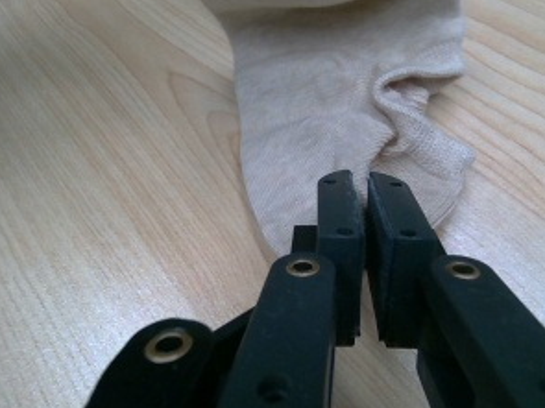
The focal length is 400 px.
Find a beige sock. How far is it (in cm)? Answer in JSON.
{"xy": [348, 36], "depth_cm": 16.2}
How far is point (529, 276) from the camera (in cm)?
11.0
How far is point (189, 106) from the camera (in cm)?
15.4
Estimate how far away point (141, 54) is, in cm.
17.4
